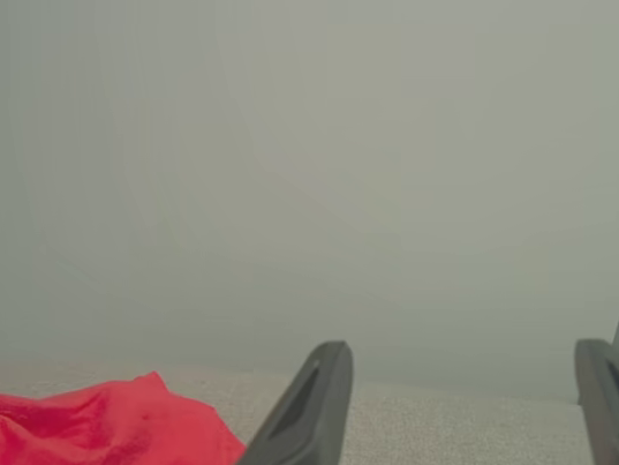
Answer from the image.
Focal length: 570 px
Query: distance from camera to point (152, 403) in m? Roughly is fine.
Result: 0.36
Query: How far from the camera would you say point (475, 226) is in m? Roughly is fine.
Result: 0.67
Query: What's the distance from my viewpoint to point (500, 310) in m? Roughly is fine.
Result: 0.69
Query: i need the depth for point (114, 313)
Answer in m. Roughly is fine.
Result: 0.78
Query: How far does point (114, 313) sit from point (152, 403) in m? Roughly is fine.
Result: 0.44
Query: Estimate how far from the lens point (455, 369) is. Answer in m. Roughly is fine.
Result: 0.73
Query: i need the depth for point (201, 317)
Answer in m. Roughly is fine.
Result: 0.77
Query: Checking: how far is point (238, 359) from my camera right now in m? Roughly is fine.
Result: 0.77
